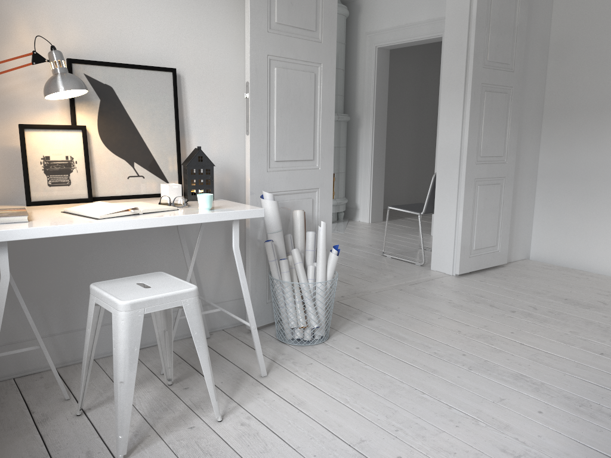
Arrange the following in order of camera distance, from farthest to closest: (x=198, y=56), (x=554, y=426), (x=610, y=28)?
1. (x=610, y=28)
2. (x=198, y=56)
3. (x=554, y=426)

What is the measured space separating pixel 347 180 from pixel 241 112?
418 centimetres

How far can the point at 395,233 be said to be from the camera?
6.01 m

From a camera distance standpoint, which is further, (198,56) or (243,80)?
(243,80)

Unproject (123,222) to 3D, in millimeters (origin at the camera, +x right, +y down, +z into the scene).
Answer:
(-643, -16, 1872)

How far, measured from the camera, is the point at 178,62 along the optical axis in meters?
2.60

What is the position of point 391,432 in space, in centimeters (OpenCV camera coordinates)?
(32, 76, 197)

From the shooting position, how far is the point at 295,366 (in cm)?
251

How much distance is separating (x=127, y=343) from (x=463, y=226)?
2981mm

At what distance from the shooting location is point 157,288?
191cm

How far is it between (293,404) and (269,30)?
184 cm

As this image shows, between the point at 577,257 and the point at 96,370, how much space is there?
3.93 metres

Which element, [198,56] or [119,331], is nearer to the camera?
[119,331]

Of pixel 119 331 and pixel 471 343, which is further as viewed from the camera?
pixel 471 343

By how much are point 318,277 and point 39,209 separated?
4.57 ft

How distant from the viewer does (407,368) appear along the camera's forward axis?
2.51 metres

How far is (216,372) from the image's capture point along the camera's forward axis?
8.00ft

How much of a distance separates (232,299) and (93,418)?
1093 millimetres

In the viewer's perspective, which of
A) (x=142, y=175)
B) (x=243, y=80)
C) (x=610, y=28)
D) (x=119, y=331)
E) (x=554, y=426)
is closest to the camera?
(x=119, y=331)

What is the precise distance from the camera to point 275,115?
284 centimetres

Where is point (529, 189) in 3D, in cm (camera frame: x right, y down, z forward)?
(200, -33, 472)

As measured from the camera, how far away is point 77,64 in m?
2.29

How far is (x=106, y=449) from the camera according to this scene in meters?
1.83
